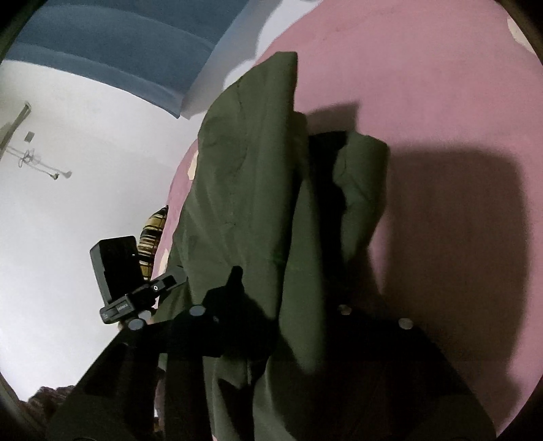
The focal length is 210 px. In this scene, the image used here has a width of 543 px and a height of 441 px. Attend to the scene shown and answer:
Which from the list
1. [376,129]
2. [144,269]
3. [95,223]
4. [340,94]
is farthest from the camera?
[95,223]

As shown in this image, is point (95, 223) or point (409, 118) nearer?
point (409, 118)

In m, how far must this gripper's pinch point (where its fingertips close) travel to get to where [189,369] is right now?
0.087

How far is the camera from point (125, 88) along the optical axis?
1.795ft

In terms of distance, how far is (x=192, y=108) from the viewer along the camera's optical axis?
0.780 m

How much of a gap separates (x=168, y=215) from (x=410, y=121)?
86.4cm

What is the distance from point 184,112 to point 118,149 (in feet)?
2.219

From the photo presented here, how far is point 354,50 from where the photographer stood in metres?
0.130

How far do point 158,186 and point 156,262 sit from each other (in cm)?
73.2

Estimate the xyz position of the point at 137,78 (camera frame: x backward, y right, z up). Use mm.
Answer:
(-491, -464, 488)

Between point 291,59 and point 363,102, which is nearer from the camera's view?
point 291,59

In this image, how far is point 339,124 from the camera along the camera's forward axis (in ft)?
0.424

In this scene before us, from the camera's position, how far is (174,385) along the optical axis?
0.039m

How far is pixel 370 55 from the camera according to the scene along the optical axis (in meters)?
0.114

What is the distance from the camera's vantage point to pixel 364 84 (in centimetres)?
11.4

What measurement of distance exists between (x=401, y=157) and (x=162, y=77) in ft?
2.431

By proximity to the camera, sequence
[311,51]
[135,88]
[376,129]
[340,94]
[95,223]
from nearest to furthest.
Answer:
[376,129], [340,94], [311,51], [135,88], [95,223]

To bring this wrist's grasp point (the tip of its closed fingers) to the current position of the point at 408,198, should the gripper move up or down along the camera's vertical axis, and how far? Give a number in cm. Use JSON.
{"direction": "up", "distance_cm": 4.5}

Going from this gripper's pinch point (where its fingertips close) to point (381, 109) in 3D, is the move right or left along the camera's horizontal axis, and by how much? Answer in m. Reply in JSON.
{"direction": "right", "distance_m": 0.065}

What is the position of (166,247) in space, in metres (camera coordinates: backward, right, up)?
(-0.570, -0.314, -0.088)

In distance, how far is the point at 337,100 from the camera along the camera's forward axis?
13.7 centimetres

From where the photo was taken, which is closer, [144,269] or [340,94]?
[340,94]

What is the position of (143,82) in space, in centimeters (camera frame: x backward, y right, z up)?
(-51.6, -44.8, 48.0)

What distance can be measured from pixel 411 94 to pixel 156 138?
1228 millimetres

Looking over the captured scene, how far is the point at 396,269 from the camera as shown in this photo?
77mm

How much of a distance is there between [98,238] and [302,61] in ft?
4.431

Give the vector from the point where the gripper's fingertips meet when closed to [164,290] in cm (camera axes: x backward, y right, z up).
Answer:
(-5.7, -11.0, -3.8)
